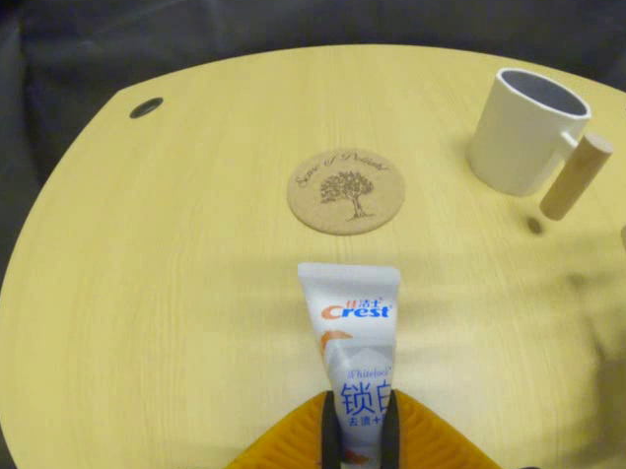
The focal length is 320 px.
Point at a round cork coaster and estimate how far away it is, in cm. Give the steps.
Location: (345, 185)
Edge pixels: (287, 192), (403, 192)
Span in pixels = 403 − 287 = 116 px
Real span ≈ 9.3 cm
Depth = focal length × real span / span in pixels = 320 × 9.3 / 116 = 25.7 cm
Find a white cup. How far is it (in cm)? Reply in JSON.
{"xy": [533, 119], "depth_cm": 17.9}
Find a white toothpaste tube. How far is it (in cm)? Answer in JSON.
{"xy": [345, 297], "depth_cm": 12.9}
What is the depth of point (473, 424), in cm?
16.1
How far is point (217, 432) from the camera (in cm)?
15.4
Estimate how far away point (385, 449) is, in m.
0.09
